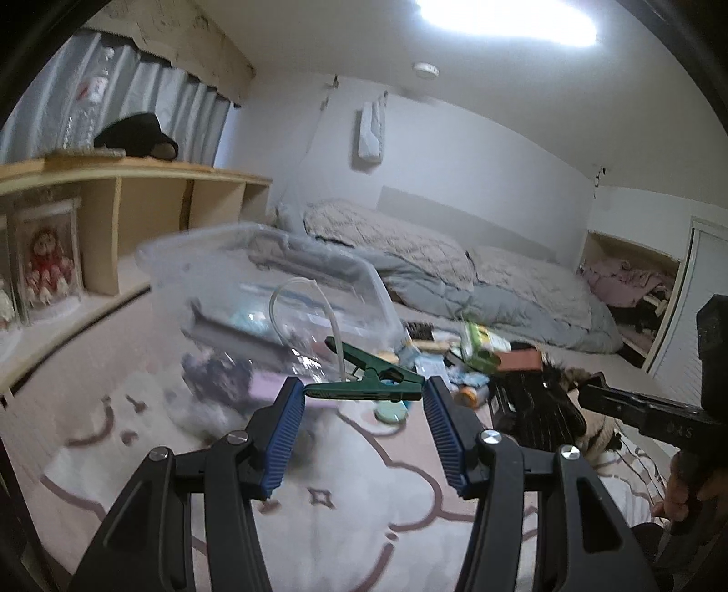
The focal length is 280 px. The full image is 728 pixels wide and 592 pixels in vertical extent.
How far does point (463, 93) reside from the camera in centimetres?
96.4

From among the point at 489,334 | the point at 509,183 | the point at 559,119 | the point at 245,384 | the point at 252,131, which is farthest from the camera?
the point at 509,183

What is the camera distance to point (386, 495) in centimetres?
27.2

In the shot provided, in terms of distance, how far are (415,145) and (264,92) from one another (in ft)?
2.816

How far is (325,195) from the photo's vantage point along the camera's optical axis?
4.320 feet

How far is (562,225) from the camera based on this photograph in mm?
1363

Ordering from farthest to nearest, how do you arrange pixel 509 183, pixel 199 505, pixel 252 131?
pixel 509 183 > pixel 252 131 > pixel 199 505

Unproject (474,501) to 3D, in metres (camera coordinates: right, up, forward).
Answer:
(0.143, -0.239, 0.273)

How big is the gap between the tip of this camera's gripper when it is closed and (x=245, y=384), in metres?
0.200

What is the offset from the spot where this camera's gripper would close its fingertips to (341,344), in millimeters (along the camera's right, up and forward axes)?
(-9, 19, 1)

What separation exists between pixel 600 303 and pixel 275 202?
1813mm

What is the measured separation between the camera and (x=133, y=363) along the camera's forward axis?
1.033 feet

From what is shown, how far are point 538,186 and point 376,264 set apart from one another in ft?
3.884

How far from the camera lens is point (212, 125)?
956 millimetres

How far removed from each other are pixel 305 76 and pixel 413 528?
1.704m

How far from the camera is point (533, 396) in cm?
42.4

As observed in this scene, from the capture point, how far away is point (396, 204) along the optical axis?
4.404 ft

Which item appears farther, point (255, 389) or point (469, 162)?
point (469, 162)

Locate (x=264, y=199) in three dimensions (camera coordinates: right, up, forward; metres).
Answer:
(-0.503, 0.581, 1.302)

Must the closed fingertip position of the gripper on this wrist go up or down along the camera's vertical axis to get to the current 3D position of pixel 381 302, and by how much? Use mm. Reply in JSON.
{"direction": "up", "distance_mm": 47}

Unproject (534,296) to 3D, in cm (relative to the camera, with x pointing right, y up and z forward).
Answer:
(76.5, 7.1, 106.6)

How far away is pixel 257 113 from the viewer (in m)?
1.118

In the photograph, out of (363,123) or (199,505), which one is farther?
(363,123)

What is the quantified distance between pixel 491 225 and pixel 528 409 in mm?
1245

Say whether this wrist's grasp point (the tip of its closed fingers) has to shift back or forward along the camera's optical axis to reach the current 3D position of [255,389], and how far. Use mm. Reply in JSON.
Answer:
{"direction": "forward", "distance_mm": 138}

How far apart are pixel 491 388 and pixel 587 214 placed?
168.8cm
